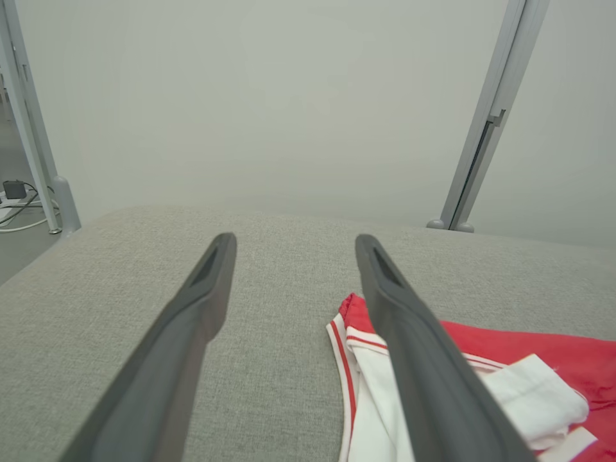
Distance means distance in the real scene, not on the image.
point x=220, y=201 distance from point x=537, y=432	74.9 cm.
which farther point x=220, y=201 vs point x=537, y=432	Point x=220, y=201.
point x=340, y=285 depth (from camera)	31.6 cm.
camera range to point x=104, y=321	26.3 cm.
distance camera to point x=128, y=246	36.6 cm.
